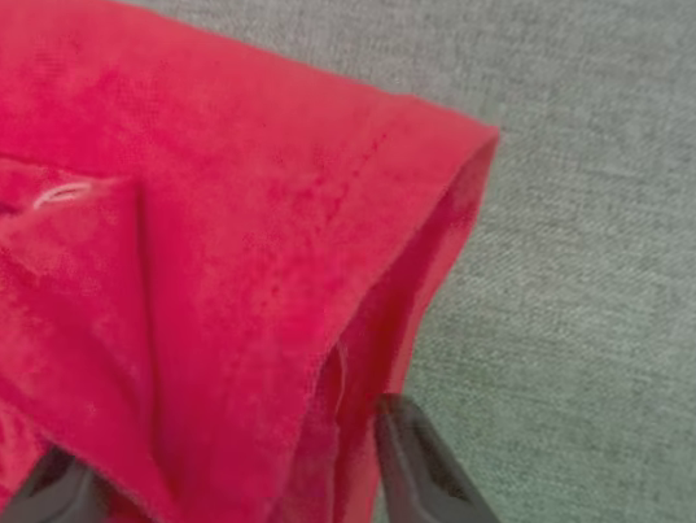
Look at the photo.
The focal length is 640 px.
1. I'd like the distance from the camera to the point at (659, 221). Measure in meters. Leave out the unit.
0.123
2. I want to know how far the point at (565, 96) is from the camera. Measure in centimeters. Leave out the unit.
12.5
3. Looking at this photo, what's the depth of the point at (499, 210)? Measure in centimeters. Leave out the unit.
12.2
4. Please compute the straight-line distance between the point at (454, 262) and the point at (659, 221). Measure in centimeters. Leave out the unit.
3.7
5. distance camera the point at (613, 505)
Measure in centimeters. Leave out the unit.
11.9
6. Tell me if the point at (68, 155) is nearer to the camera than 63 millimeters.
no
